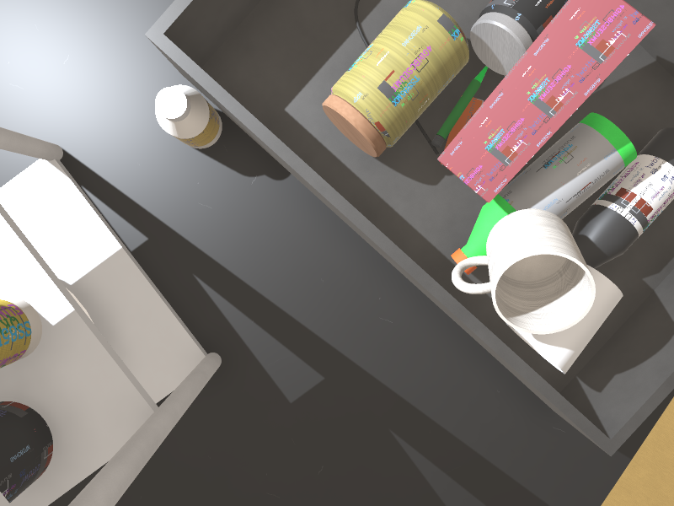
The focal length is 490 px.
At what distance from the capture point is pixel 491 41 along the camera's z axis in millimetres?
521

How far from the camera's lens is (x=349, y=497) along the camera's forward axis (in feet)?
1.975

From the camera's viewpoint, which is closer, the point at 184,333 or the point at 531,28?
the point at 531,28

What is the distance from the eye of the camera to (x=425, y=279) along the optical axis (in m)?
0.470

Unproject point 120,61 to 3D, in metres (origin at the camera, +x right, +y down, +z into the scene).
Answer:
(-0.251, -0.221, 0.568)

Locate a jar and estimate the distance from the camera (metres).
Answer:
(510, 30), 0.490 metres

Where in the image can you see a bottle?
(557,178)

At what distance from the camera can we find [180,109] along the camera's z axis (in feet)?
1.535

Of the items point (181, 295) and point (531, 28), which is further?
point (181, 295)

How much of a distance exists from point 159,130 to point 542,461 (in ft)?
2.004

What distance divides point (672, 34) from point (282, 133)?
441 millimetres

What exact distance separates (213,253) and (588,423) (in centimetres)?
43.8

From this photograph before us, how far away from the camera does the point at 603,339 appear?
597 millimetres

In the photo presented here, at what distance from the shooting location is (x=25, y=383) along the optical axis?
15.73 inches

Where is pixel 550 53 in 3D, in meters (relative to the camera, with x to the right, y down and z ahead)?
(0.189, -0.176, 0.434)

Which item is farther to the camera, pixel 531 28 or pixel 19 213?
pixel 19 213

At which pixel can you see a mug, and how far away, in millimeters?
(533,279), 535 millimeters

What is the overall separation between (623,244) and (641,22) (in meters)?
0.230

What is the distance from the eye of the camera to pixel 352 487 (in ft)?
1.973

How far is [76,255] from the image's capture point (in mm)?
568
